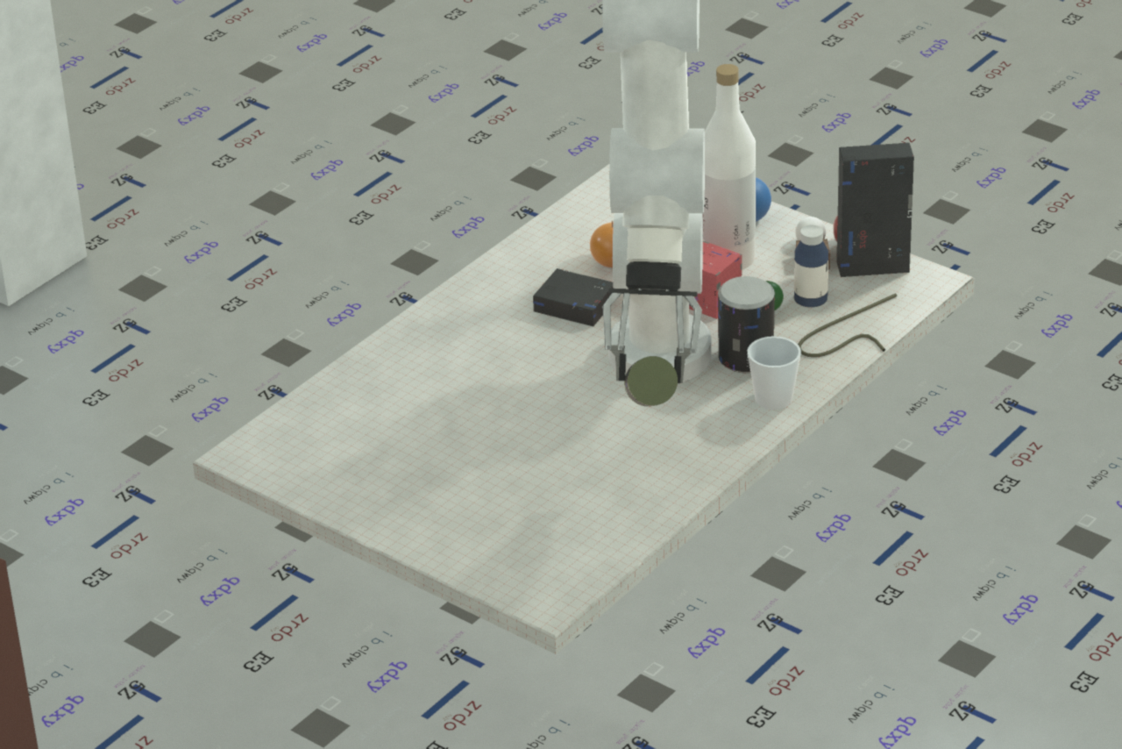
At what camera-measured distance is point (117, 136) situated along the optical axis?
20.094 ft

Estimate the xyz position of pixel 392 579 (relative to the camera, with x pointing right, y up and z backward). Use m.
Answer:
(-0.268, -0.325, -4.992)

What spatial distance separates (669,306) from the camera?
411.0 centimetres

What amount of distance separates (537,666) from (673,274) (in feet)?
3.700

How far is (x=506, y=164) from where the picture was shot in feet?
19.664

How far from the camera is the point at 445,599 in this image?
12.627 feet

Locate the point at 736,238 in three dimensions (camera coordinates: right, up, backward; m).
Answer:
(0.242, 0.188, -4.334)

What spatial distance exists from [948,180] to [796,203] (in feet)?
0.970

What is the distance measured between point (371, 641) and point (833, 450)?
0.876 m

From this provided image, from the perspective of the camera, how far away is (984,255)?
5.686 m

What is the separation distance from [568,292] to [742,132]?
1.048ft

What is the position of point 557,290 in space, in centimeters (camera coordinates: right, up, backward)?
(-0.5, 11.4, -429.2)

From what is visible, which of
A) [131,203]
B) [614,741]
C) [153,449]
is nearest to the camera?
[614,741]

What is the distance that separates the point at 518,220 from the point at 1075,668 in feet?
5.088

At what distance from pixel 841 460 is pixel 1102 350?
55.6cm

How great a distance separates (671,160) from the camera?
12.550 ft

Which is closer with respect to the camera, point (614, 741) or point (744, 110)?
point (614, 741)

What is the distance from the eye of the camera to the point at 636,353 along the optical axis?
4.152 meters

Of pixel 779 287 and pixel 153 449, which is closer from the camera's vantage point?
pixel 779 287

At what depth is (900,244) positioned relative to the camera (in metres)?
4.320

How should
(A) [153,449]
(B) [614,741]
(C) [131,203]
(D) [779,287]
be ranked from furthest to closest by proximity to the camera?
1. (C) [131,203]
2. (A) [153,449]
3. (B) [614,741]
4. (D) [779,287]

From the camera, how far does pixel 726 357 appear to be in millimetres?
4163
